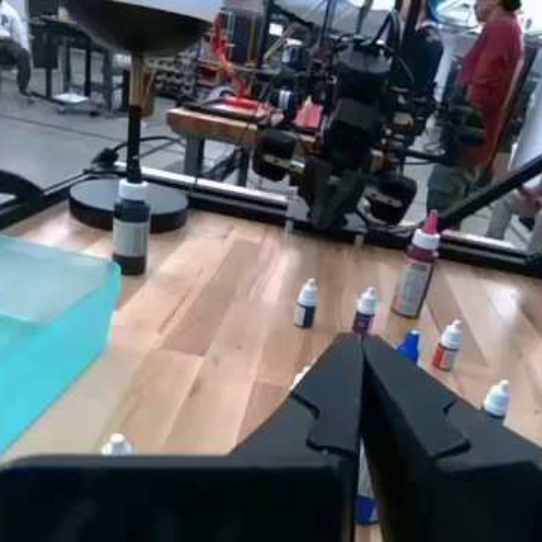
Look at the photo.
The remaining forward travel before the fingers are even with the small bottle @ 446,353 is 271 mm.
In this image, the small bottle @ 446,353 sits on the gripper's right.
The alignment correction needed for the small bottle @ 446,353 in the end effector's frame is 95 mm to the right and 149 mm down.
